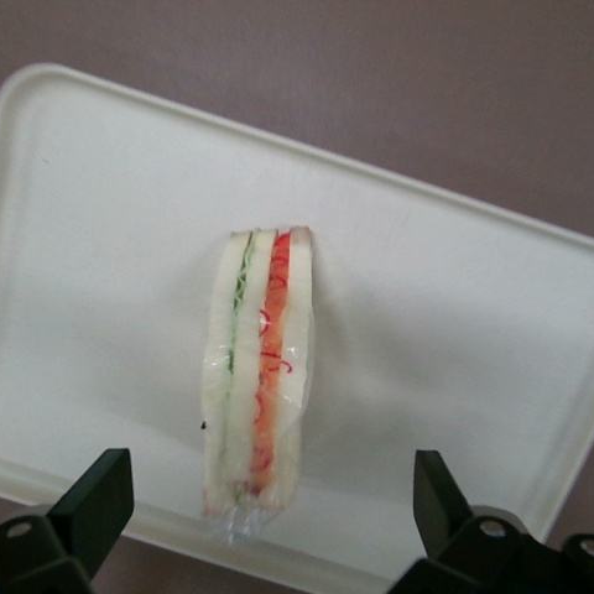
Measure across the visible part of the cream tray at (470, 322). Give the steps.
Actual size ≈ 27.2 cm
Edges: (211, 562), (341, 157)
Size in pixels = √((341 − 211)² + (562 − 157)²) = 425 px
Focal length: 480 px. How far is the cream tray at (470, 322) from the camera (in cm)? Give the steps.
Depth = focal length × actual size / size in pixels = 480 × 27.2 / 425 = 30.7 cm
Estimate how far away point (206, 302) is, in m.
0.28
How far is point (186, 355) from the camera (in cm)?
29.3
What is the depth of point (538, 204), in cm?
26.5
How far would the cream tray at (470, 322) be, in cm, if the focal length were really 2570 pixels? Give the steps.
Depth = focal length × actual size / size in pixels = 2570 × 27.2 / 425 = 164.5 cm
